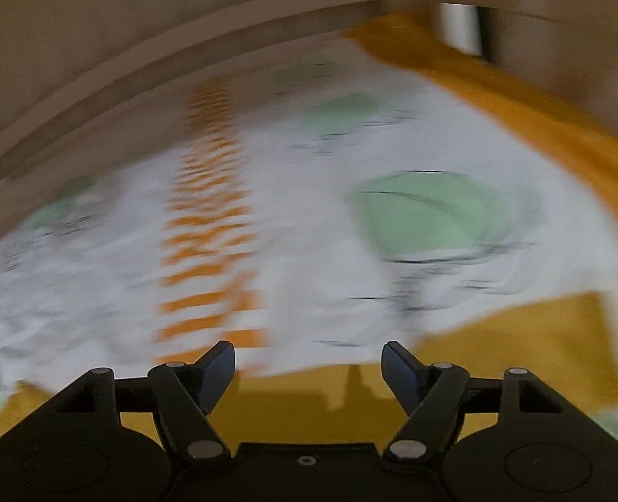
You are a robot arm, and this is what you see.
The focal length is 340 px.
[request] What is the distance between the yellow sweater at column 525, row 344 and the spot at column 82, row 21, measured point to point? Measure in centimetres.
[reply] 112.5 centimetres
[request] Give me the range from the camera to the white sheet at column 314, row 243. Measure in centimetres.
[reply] 28.8 centimetres
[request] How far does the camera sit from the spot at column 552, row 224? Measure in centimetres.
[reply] 22.1 centimetres
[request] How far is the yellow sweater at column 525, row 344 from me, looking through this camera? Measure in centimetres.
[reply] 17.2 centimetres
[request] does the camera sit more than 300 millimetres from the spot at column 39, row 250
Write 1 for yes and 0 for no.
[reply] 1
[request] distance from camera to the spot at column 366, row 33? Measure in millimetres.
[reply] 668 millimetres
